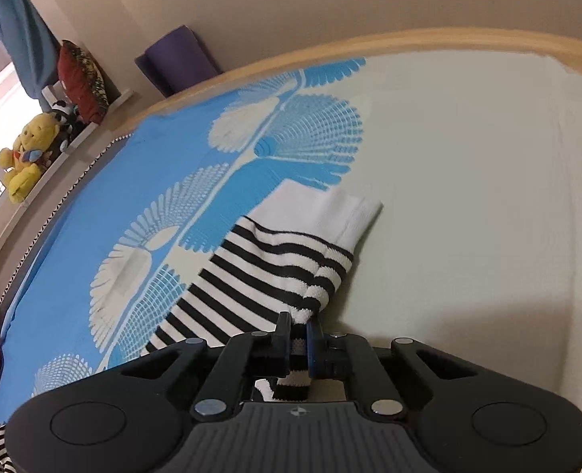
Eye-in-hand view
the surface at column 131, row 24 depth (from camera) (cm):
83.9
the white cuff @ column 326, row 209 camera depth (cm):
21.5
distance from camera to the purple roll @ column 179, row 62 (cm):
83.3
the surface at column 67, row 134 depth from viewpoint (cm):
90.8
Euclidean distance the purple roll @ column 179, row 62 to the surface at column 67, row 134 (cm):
55.4
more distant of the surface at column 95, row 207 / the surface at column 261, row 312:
surface at column 95, row 207
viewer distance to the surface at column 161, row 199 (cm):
39.0
